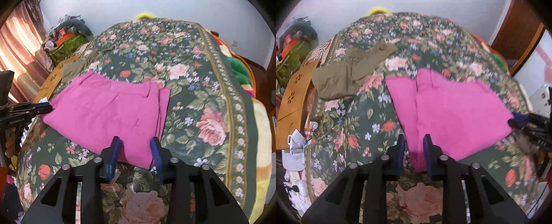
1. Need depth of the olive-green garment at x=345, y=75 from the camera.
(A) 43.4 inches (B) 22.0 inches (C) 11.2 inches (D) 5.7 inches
(C)
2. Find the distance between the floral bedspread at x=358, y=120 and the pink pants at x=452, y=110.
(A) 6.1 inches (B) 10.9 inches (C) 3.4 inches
(A)
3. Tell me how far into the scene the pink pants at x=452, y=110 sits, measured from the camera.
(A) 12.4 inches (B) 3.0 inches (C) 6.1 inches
(C)
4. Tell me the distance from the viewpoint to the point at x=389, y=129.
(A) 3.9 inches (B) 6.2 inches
(B)
